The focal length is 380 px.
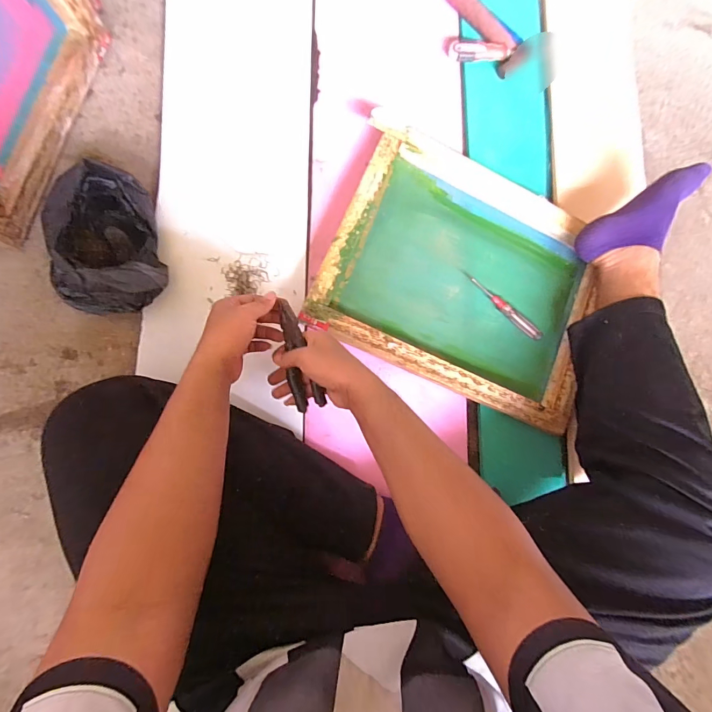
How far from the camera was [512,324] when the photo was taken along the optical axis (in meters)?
0.654

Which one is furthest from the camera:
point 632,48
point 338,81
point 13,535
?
point 632,48

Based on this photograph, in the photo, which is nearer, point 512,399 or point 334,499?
point 334,499

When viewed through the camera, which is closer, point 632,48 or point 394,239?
point 394,239

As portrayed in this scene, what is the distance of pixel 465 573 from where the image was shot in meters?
0.340

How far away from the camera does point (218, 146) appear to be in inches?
24.41

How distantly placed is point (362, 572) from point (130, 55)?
2.796 ft

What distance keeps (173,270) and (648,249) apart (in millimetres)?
726

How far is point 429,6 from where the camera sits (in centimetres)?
68.5

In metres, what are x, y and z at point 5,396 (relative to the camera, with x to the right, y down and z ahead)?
(-0.494, 0.057, 0.539)

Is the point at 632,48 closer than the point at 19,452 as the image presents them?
No

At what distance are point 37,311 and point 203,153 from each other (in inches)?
13.60

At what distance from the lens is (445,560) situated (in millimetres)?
354

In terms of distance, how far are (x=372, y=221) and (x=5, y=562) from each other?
0.725m

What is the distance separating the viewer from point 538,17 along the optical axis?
725 millimetres

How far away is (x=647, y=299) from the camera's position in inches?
23.06

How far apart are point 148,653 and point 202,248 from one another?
50.5 cm

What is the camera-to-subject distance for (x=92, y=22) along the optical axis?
0.560 m

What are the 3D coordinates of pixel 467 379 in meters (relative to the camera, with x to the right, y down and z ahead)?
(0.176, 0.038, 0.606)

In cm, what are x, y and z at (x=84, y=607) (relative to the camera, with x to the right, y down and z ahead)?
(-20.4, 19.0, 28.8)

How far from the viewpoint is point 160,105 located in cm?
61.1

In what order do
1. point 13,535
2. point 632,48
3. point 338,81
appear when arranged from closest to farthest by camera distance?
point 13,535, point 338,81, point 632,48

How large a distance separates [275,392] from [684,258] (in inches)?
31.79
